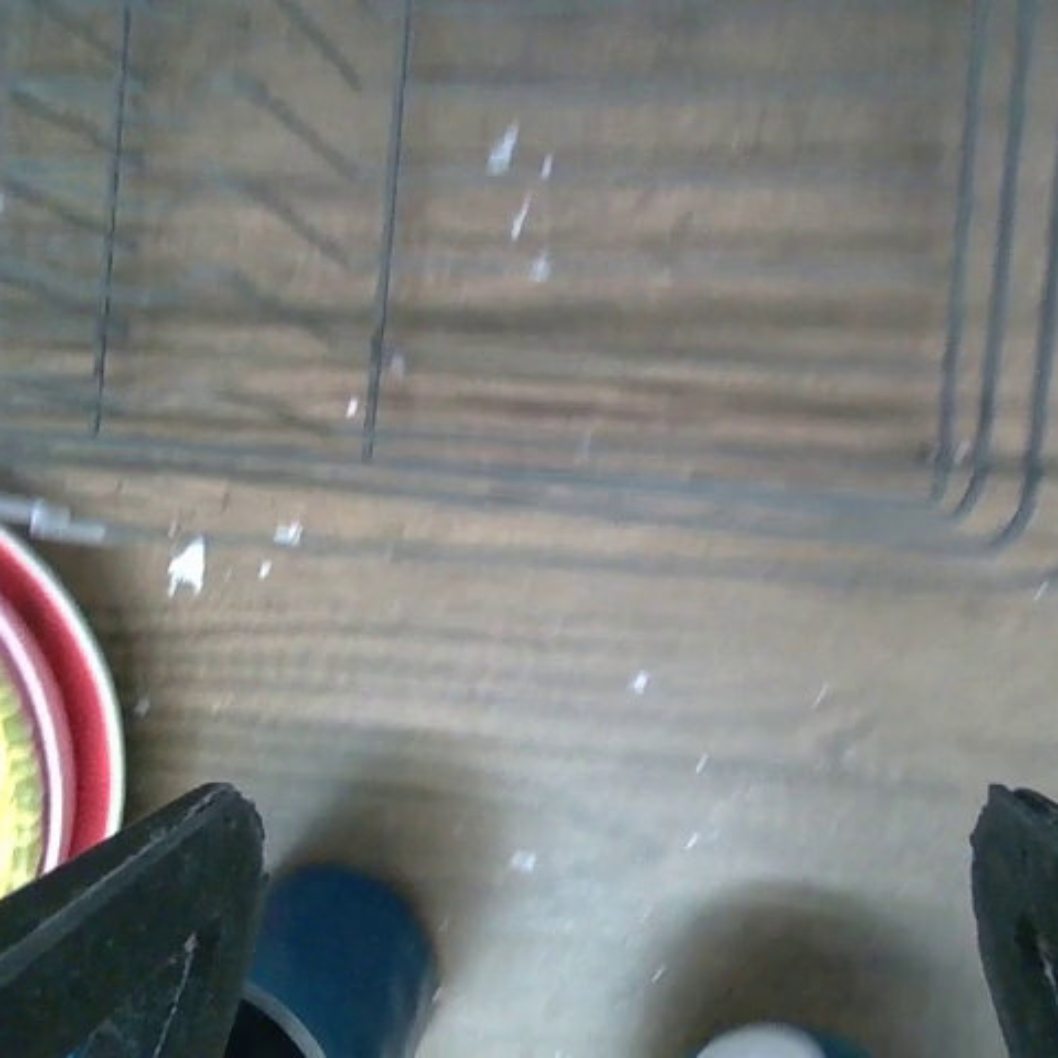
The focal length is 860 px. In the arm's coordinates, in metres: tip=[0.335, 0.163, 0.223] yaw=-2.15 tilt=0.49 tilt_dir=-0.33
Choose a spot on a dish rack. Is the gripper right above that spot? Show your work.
Dish rack: at (693, 265)
Where the gripper would land: (694, 649)
Error right in the image ≈ 0.000 m
Error up in the image ≈ 0.134 m
Image right, in the arm's axes = (cos(yaw), sin(yaw)) = (cos(-2.15), sin(-2.15)) = (-0.547, -0.837)
Image up, in the arm's axes = (-sin(yaw), cos(yaw)) = (0.837, -0.547)
Move = error right × image right + error up × image up = 0.000 × (-0.547, -0.837) + 0.134 × (0.837, -0.547) = (0.112, -0.073) m
Goal = tip + move = (0.335, 0.163) + (0.112, -0.073) = (0.447, 0.090) m
Distance to move = √(0.112² + (-0.073)²) = 0.134 m
Lined up (within 0.02 m)? 0.134 ≥ 0.02, so no
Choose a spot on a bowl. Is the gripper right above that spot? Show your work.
Bowl: at (23, 578)
Where the gripper would land: (694, 649)
Error right in the image ≈ -0.238 m
Error up in the image ≈ 0.022 m
Image right, in the arm's axes = (cos(yaw), sin(yaw)) = (cos(-2.15), sin(-2.15)) = (-0.547, -0.837)
Image up, in the arm's axes = (-sin(yaw), cos(yaw)) = (0.837, -0.547)
Move = error right × image right + error up × image up = -0.238 × (-0.547, -0.837) + 0.022 × (0.837, -0.547) = (0.149, 0.187) m
Goal = tip + move = (0.335, 0.163) + (0.149, 0.187) = (0.484, 0.350) m
Distance to move = √(0.149² + 0.187²) = 0.239 m
Lined up (within 0.02 m)? 0.239 ≥ 0.02, so no
